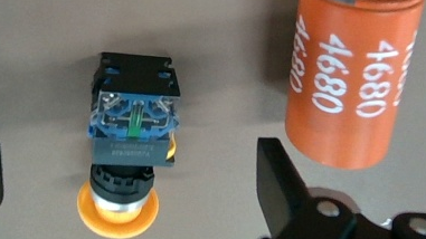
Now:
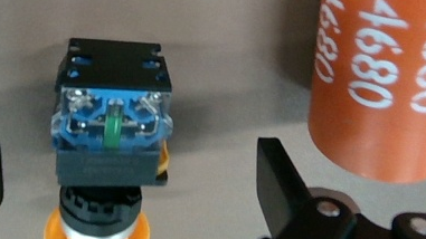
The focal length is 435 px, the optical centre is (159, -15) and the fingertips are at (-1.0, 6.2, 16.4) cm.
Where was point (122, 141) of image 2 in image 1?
[141, 132]
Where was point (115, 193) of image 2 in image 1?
[134, 171]
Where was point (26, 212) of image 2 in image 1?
[60, 186]
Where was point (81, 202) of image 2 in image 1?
[108, 177]
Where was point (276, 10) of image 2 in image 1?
[261, 34]
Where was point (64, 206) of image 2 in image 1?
[94, 179]
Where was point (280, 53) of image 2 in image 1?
[263, 65]
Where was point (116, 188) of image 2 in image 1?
[136, 167]
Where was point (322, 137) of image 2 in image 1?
[294, 133]
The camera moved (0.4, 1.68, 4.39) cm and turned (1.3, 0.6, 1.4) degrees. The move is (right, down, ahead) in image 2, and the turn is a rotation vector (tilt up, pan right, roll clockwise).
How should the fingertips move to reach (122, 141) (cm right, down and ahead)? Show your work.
In image 1: (141, 132)
Lens distortion: small
With the camera's turn undone = (141, 132) rotated by (-1.3, -0.6, -1.4) degrees = (140, 144)
Shift in x = 140 − 122 = 18 px
Pixels from centre = 140 − 159 = -19 px
Depth = (focal length × move right − pixels from centre × move ahead) ÷ shift = (435 × 0.4 − (-19) × 4.39) ÷ 18 = (174 − (-83.41)) ÷ 18 = 257.41 ÷ 18 = 14.3 cm
Right of the camera = (x − centre x) × depth ÷ focal length = (122 − 159) × 14.3 ÷ 435 = -1.2 cm
Down from the camera = (y − centre y) × depth ÷ focal length = (141 − (-15)) × 14.3 ÷ 435 = 5.1 cm
From the fingertips = (right, down, depth) − fingertips = (-1.2, 5.1, 14.3) − (-1.0, 6.2, 16.4) = (-0.2, -1.1, -2.1) cm
Would closing now pinch that exact spot? maybe
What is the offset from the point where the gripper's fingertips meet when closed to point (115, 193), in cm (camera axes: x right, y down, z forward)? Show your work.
In image 1: (134, 171)
Lens distortion: small
With the camera's turn undone = (134, 171) rotated by (-1.3, -0.6, -1.4) degrees = (134, 184)
Shift in x = 134 − 115 = 19 px
Pixels from centre = 134 − 159 = -25 px
Depth = (focal length × move right − pixels from centre × move ahead) ÷ shift = (435 × 0.4 − (-25) × 4.39) ÷ 19 = (174 − (-109.75)) ÷ 19 = 283.75 ÷ 19 = 14.9 cm
Right of the camera = (x − centre x) × depth ÷ focal length = (115 − 159) × 14.9 ÷ 435 = -1.5 cm
Down from the camera = (y − centre y) × depth ÷ focal length = (193 − (-15)) × 14.9 ÷ 435 = 7.1 cm
From the fingertips = (right, down, depth) − fingertips = (-1.5, 7.1, 14.9) − (-1.0, 6.2, 16.4) = (-0.5, 0.9, -1.5) cm
Would closing now pinch that exact spot? yes
